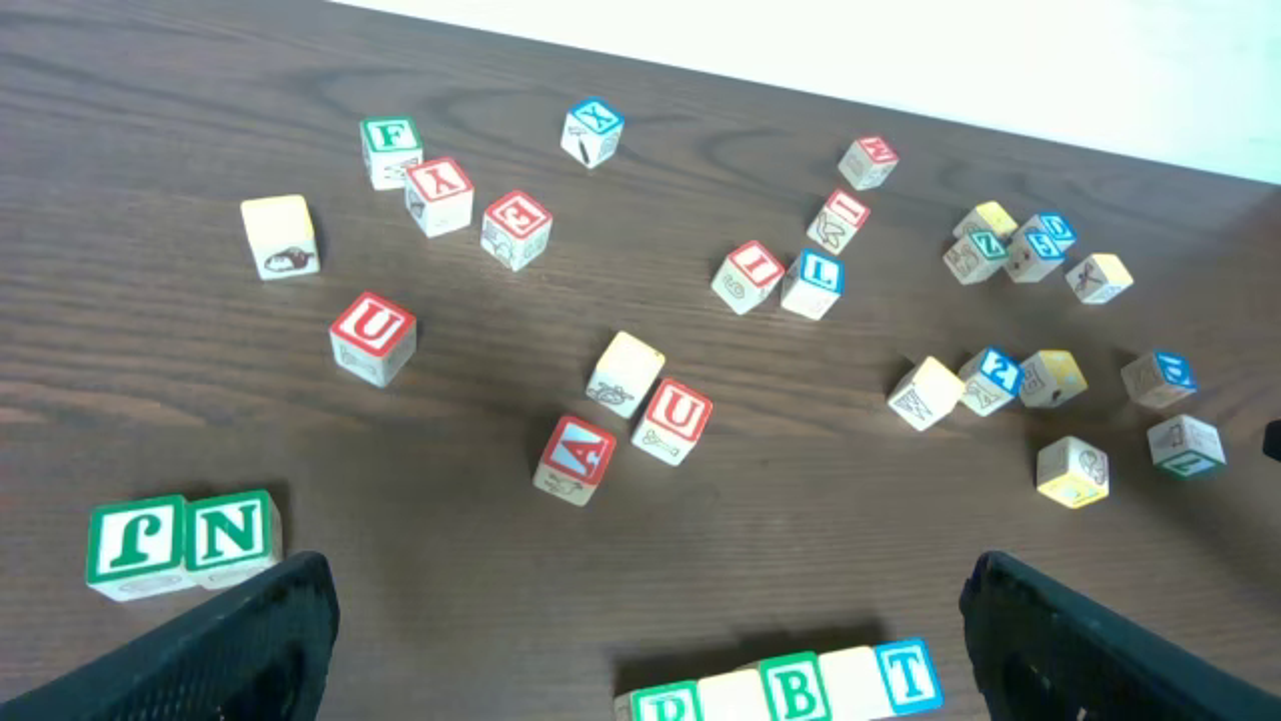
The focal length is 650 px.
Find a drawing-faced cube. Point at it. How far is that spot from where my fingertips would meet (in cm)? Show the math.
Where the fingertips would meet: pixel (638, 592), depth ~ 9.5 cm
Drawing-faced cube: pixel (593, 121), depth ~ 44.9 cm
Forward = object depth - fingertip depth = 44.9 - 9.5 = 35.4 cm
Right of the fingertips ~ -3.5 cm
Down from the fingertips ~ -20.0 cm
Distance = sqrt(forward**2 + right**2 + down**2) = sqrt(35.4**2 + (-3.5)**2 + (-20.0)**2) = 40.8 cm
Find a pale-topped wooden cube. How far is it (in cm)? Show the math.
Pixel: (629, 367)
Edge pixels: (607, 405), (643, 342)
Size in pixels = sqrt((643 - 607)**2 + (405 - 342)**2) = 73 px
Physical size ~ 4.0 cm
Distance from the camera = focal length * physical size / size in pixels = 650 * 4.0 / 73 = 35.6 cm
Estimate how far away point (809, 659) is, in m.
0.297
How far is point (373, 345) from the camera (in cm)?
31.5
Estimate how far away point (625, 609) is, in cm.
31.5
